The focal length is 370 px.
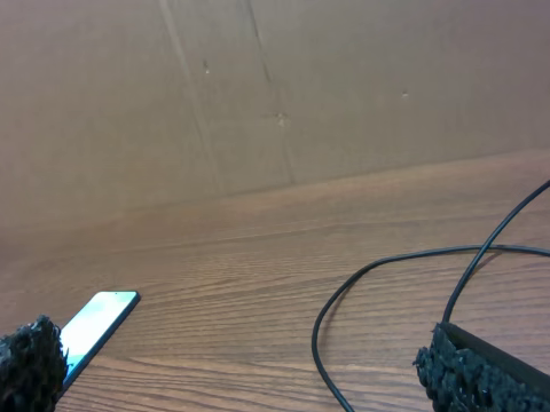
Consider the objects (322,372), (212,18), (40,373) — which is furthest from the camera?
(212,18)

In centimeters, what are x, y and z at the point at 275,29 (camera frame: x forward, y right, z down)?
(55.0, 0.0, -26.3)

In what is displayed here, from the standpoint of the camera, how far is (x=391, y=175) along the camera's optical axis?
1.912 ft

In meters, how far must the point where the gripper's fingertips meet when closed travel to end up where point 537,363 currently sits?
0.265

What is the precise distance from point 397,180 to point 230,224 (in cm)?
26.0

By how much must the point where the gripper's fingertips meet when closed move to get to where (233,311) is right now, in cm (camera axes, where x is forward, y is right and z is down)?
(30.1, -3.9, 7.9)

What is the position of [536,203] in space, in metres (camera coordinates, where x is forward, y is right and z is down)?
(0.428, 0.289, -0.003)

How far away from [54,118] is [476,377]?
83.2 centimetres

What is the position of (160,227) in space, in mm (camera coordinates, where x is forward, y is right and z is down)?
(644, -201, 37)

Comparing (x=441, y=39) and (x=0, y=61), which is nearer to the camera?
(x=441, y=39)

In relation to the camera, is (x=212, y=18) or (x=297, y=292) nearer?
(x=297, y=292)

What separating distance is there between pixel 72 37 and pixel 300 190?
1.593ft

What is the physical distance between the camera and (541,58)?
492mm

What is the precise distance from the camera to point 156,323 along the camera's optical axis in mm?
411

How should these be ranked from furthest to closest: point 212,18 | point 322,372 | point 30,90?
point 30,90 → point 212,18 → point 322,372

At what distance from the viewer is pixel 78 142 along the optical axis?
73.2 centimetres

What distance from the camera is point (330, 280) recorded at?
400mm

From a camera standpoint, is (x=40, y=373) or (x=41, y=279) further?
(x=41, y=279)

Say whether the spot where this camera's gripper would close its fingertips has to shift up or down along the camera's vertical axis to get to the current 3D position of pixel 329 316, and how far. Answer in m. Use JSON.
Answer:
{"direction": "down", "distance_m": 0.070}

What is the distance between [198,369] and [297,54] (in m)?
0.450

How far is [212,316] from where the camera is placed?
1.300ft

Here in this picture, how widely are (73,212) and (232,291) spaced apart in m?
0.576

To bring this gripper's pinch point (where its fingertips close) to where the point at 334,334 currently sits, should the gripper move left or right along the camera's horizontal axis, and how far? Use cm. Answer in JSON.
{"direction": "right", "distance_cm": 5.8}

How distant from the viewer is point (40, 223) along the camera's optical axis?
86.2cm

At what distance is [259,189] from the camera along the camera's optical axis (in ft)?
2.224

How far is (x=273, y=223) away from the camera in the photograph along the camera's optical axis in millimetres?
547

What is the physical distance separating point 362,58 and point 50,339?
54.6 cm
